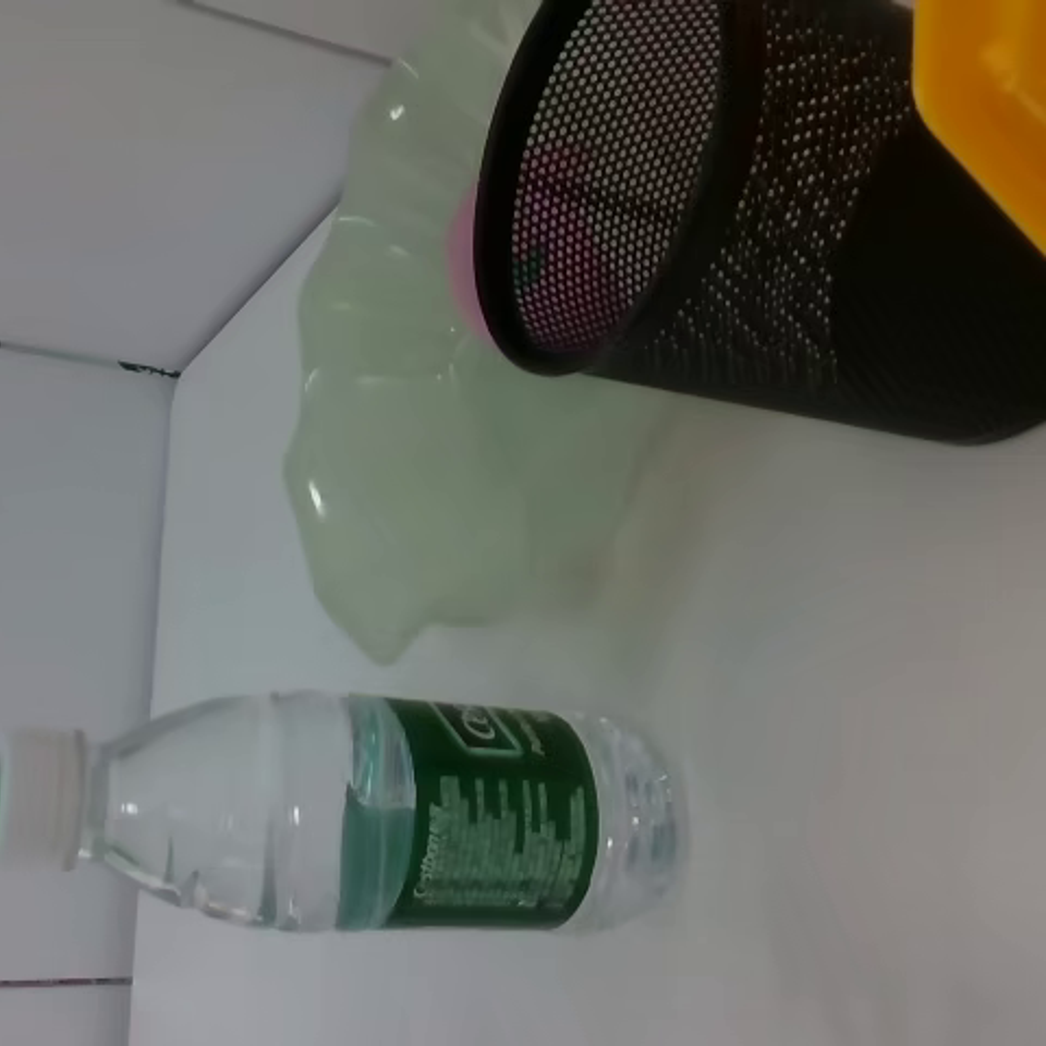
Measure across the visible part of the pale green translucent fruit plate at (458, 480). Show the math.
Physical span: about 18.6 cm
Edge pixels: (366, 107), (522, 601)
Span in pixels = sqrt((522 - 366)^2 + (601 - 107)^2) = 518 px
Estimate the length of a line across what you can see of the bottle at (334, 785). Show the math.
Physical span: about 5.7 cm
Edge pixels: (334, 696), (334, 929)
Span in pixels = 929 - 696 = 233 px
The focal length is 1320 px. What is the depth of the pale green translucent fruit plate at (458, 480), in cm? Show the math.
Depth = focal length * physical span / span in pixels = 1320 * 18.6 / 518 = 47.4 cm
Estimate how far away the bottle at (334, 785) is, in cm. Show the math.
Depth = focal length * physical span / span in pixels = 1320 * 5.7 / 233 = 32.3 cm
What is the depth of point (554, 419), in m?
0.428
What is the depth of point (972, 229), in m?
0.229
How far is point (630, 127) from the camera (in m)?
0.268
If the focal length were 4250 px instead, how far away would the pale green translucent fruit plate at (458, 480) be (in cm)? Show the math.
Depth = focal length * physical span / span in pixels = 4250 * 18.6 / 518 = 152.6 cm
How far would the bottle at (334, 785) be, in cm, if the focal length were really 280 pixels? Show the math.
Depth = focal length * physical span / span in pixels = 280 * 5.7 / 233 = 6.8 cm
